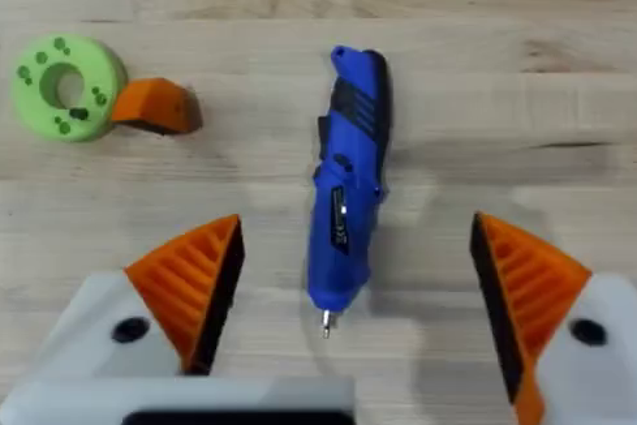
approx. length of the blue screwdriver at [348, 197]: 20.3 cm
the blue screwdriver at [348, 197] est. width: 5.3 cm
the lime-green disc at [65, 85] camera distance: 40.5 cm
